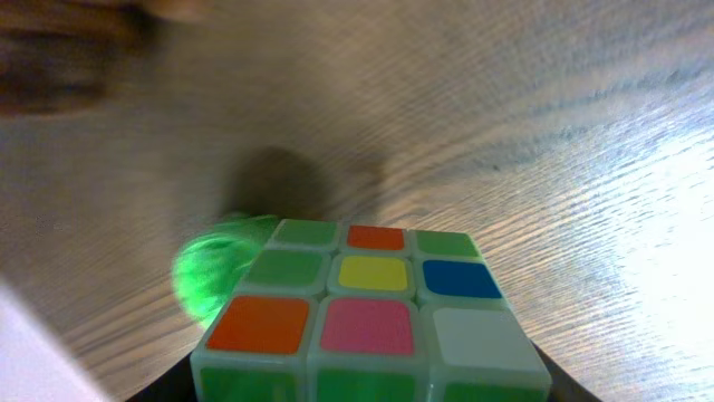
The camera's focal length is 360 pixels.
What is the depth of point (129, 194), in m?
0.17
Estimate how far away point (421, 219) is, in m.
0.15
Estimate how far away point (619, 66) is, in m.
0.12
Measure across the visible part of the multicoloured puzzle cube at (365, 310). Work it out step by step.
Actual span ≈ 5.6 cm
Opposite edges: (222, 310), (510, 310)
Span in pixels = 510 - 222 = 288 px
